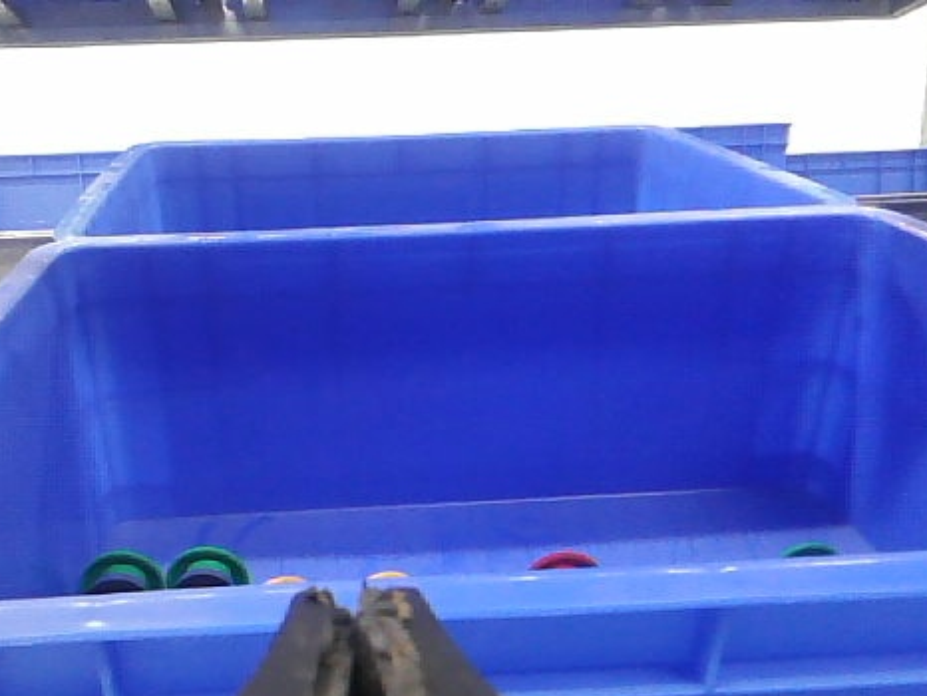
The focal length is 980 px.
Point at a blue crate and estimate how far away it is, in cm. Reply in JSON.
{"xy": [313, 183], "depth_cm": 77.1}
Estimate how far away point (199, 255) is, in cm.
47.9
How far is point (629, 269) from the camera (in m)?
0.50
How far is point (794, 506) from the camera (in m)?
0.54
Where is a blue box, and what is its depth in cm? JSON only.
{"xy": [671, 396], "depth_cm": 53.0}
